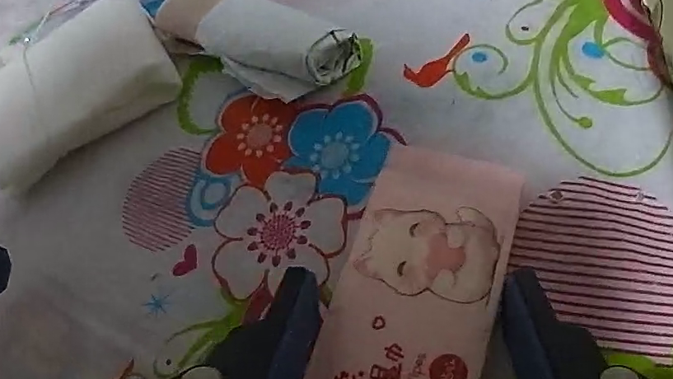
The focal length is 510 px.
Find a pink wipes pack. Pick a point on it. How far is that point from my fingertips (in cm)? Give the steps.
Where the fingertips would meet: at (412, 294), depth: about 12.9 cm
Pink wipes pack: at (401, 346), depth: about 11.2 cm
Forward = object depth - fingertip depth = 11.2 - 12.9 = -1.7 cm
Right of the fingertips: about -0.3 cm
Down from the fingertips: about 0.8 cm
Distance = sqrt(forward^2 + right^2 + down^2) = sqrt((-1.7)^2 + (-0.3)^2 + 0.8^2) = 1.9 cm
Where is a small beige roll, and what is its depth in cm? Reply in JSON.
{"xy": [104, 67], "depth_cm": 16.7}
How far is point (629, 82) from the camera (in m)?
0.164
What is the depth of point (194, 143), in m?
0.166
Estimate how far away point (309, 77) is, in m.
0.162
